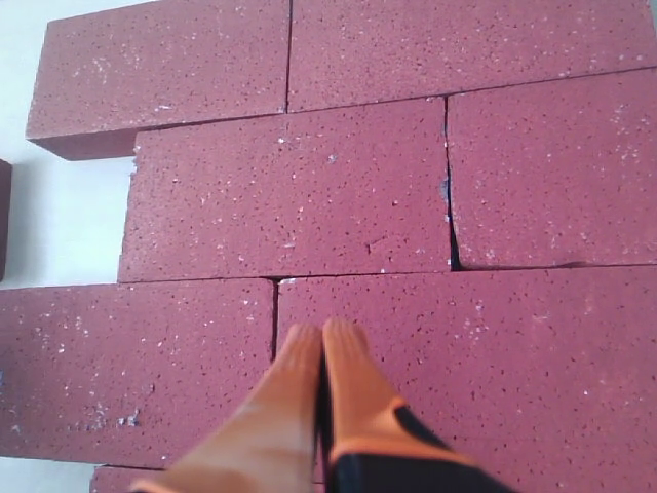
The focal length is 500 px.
Which has more distance from the camera: the point at x=81, y=422 or the point at x=339, y=345?
Answer:
the point at x=81, y=422
How far back from the lens is the point at x=595, y=35? Roughly is fine.
Answer:
32 cm
Estimate the camera's range to the point at x=501, y=264. Roughly is fine.
Answer:
30 cm
